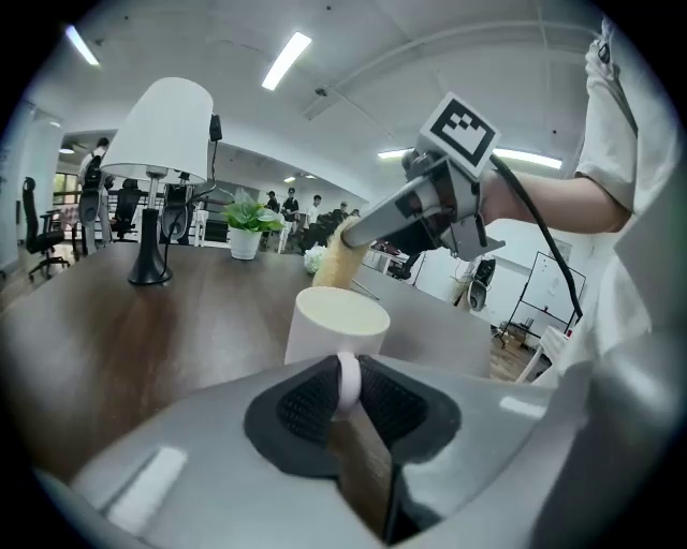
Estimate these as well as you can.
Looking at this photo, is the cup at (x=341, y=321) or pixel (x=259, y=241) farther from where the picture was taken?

pixel (x=259, y=241)

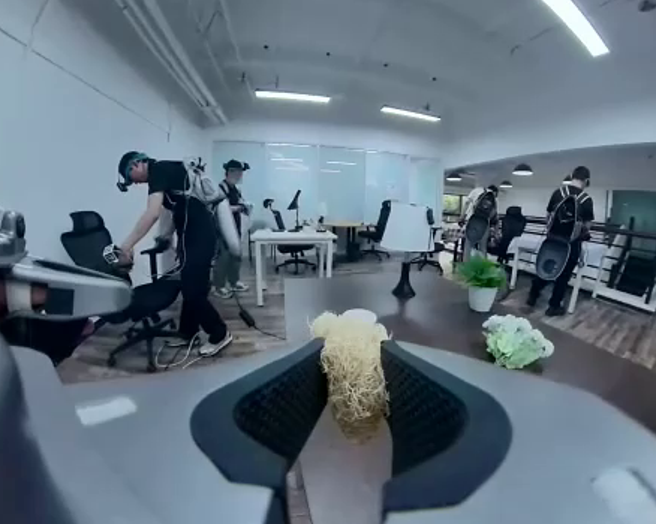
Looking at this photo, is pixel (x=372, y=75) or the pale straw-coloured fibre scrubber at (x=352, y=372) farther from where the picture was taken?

pixel (x=372, y=75)

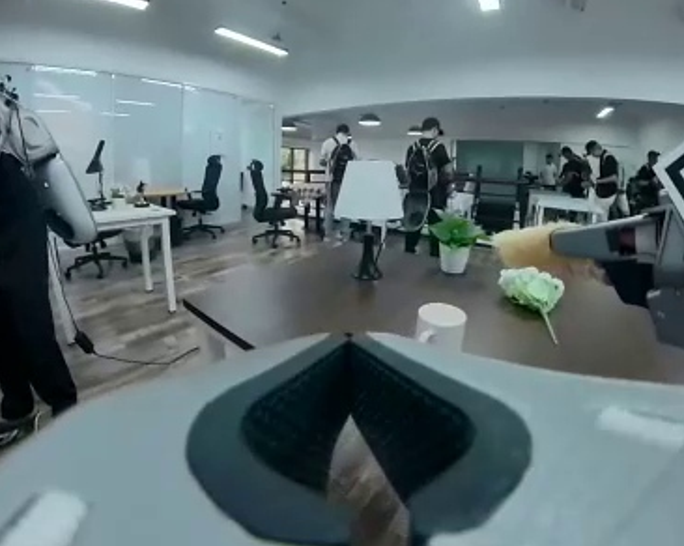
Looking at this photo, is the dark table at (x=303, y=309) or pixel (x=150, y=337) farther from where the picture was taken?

pixel (x=150, y=337)

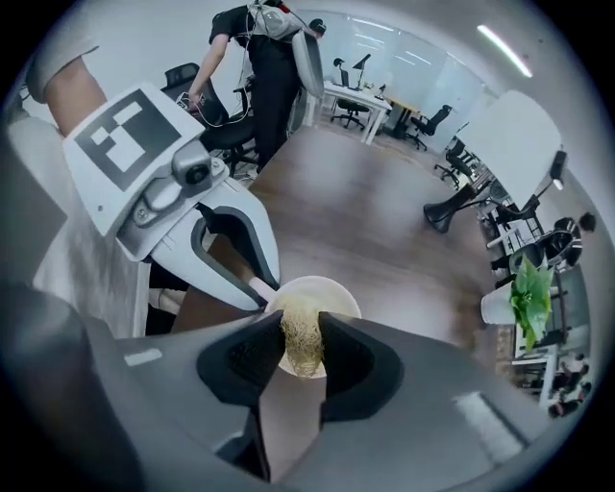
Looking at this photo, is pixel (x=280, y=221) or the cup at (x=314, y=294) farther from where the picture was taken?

pixel (x=280, y=221)

